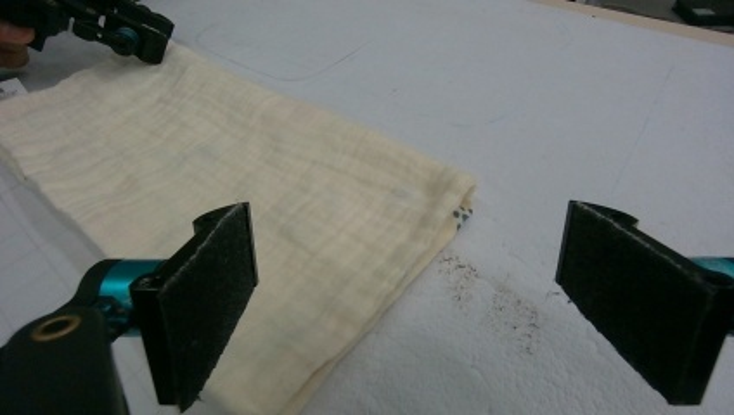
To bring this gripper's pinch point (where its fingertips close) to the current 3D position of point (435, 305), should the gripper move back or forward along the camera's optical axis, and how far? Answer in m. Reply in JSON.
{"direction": "forward", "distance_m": 0.044}

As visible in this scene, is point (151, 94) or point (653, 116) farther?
point (151, 94)

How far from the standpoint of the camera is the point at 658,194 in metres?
0.189

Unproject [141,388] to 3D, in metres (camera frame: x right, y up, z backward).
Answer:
(-0.085, -0.069, -0.141)

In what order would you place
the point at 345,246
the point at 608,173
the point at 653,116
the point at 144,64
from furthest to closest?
1. the point at 144,64
2. the point at 653,116
3. the point at 608,173
4. the point at 345,246

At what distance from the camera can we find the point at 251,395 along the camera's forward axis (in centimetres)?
13.8

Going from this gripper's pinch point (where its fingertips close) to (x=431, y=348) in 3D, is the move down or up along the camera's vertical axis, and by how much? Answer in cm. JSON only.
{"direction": "down", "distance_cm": 4.8}

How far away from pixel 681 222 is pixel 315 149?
0.625ft

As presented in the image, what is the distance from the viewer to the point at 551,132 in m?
0.224

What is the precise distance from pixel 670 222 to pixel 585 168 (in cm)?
4.6

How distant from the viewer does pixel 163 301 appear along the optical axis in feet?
0.206

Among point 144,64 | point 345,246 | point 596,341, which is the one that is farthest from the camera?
point 144,64

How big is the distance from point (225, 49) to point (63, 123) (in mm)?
132

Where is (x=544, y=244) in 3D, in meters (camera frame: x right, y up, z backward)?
(0.082, -0.017, -0.173)

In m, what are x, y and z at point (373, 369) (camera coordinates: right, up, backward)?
(0.002, -0.061, -0.141)

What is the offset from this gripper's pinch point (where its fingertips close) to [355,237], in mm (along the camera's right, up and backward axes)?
(-14, -8, -69)

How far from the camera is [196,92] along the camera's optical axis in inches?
10.78

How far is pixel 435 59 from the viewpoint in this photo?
0.938 ft

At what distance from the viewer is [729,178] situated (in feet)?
0.634

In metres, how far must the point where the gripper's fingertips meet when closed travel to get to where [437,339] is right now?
0.060

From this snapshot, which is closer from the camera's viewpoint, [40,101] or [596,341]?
[596,341]

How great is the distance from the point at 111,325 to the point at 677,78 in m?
0.336

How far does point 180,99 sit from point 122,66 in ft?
0.277

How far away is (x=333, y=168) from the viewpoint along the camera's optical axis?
0.701 ft

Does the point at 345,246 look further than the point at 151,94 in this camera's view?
No

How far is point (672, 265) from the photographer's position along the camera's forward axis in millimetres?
65
